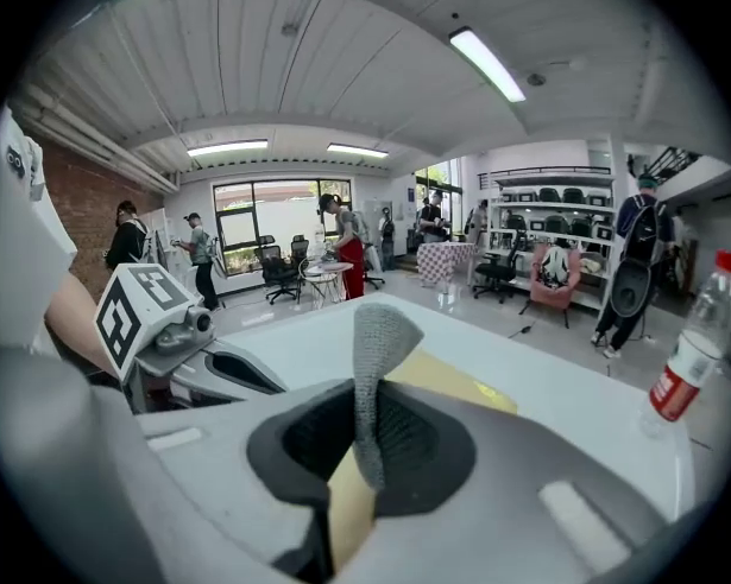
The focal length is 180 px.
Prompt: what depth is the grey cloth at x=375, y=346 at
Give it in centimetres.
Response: 9.7 centimetres from the camera.

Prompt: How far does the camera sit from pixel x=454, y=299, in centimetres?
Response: That's 260.3 centimetres.

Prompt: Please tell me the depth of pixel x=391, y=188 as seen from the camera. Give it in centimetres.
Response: 510.1 centimetres from the camera.

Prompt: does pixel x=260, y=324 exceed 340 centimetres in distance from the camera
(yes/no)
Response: No

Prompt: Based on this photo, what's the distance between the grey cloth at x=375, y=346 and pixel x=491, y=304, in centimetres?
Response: 282.8 centimetres

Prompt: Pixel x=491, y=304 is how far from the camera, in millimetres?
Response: I'd say 2269 millimetres.

